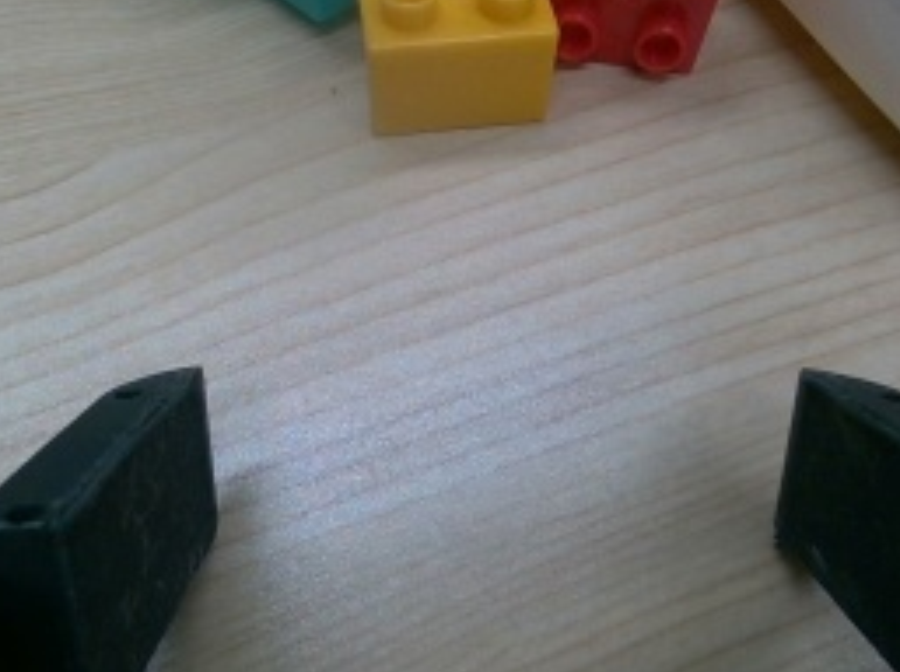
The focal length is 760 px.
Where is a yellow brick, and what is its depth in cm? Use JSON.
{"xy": [457, 12], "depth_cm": 12.4}
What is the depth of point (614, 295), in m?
0.121
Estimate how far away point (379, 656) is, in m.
0.095
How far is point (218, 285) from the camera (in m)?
0.121
